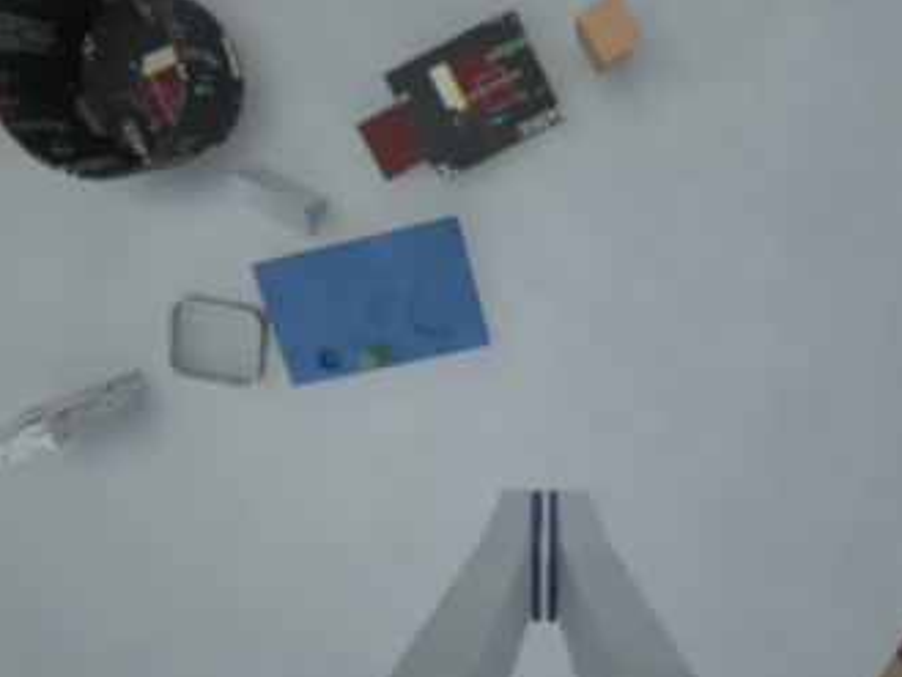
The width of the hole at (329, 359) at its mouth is 1.9 cm.
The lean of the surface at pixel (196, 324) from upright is 90°.
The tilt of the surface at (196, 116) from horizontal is 88°.
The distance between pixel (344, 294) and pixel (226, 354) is 11.9 cm.
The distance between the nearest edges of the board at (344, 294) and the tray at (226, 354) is 0.8 cm.
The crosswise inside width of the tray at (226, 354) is 6.1 cm.
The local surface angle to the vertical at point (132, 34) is 90°.
